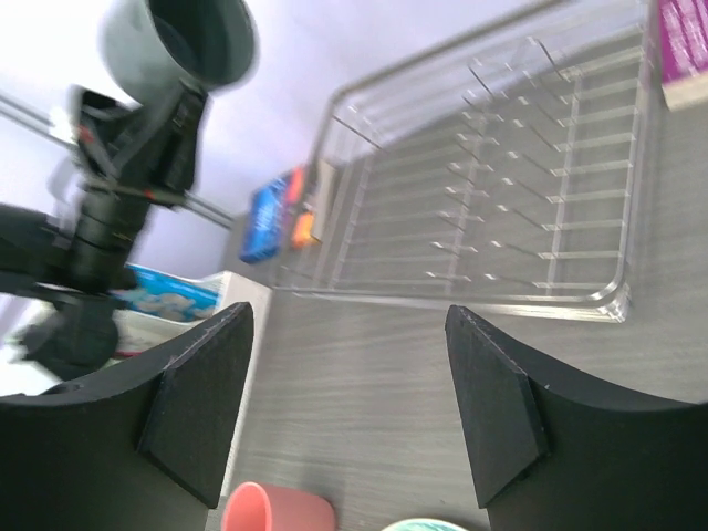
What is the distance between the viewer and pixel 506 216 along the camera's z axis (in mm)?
486

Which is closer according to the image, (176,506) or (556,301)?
(176,506)

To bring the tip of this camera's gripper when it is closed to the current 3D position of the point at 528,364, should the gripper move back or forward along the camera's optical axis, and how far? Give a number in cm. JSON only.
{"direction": "back", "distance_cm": 5.8}

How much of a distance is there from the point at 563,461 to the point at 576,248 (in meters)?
0.40

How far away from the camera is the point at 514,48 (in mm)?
516

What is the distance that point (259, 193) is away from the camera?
0.86 metres

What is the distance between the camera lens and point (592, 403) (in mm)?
66

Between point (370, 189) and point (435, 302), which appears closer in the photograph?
point (435, 302)

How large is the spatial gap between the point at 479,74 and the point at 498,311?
0.32 m

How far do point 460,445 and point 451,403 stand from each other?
0.135ft

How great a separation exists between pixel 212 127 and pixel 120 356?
0.47 metres

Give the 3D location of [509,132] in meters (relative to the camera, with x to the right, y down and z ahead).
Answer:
(0.189, -0.163, 0.529)

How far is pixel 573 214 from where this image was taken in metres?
0.43

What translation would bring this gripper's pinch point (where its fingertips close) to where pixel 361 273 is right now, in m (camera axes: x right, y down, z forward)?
(0.011, -0.006, 0.464)

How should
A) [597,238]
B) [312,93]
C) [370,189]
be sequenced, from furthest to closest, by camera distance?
[370,189], [312,93], [597,238]

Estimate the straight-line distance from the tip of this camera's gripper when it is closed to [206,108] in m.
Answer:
0.24

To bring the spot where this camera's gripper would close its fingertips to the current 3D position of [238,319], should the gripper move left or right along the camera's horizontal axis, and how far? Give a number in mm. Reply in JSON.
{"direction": "left", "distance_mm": 33}

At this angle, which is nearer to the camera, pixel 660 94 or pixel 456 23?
pixel 660 94

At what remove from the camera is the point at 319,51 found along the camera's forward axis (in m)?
0.56

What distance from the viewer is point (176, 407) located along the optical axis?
0.09m

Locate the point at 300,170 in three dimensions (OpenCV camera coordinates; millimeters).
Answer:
(-100, -169, 780)

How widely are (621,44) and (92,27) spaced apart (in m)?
0.66

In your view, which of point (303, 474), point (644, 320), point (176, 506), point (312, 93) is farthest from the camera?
point (312, 93)

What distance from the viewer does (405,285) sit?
0.55 meters

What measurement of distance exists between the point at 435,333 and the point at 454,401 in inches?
3.08

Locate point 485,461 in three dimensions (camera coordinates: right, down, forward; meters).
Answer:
(0.031, 0.048, 0.105)

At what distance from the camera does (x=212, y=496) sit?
11.1 centimetres
